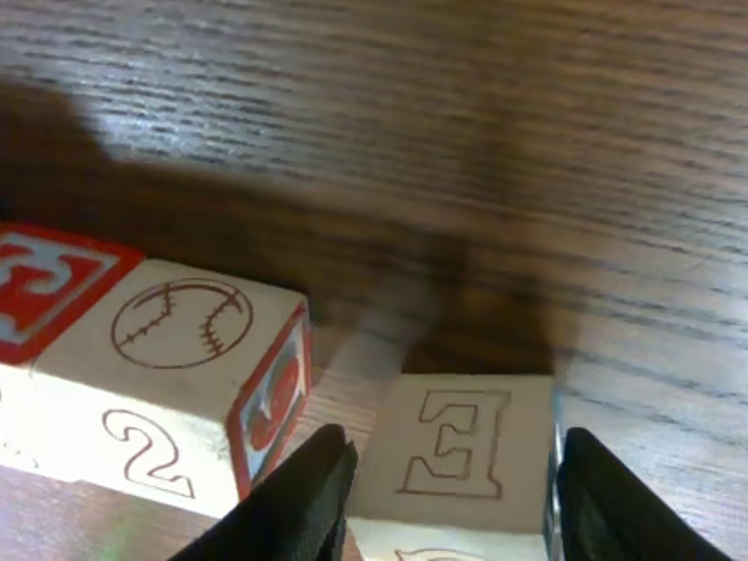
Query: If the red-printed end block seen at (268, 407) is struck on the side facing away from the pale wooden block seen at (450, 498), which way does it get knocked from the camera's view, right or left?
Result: right
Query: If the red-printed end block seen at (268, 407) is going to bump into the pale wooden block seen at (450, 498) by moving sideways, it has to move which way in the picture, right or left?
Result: right
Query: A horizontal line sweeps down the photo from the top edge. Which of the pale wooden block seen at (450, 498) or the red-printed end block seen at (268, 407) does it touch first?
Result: the red-printed end block
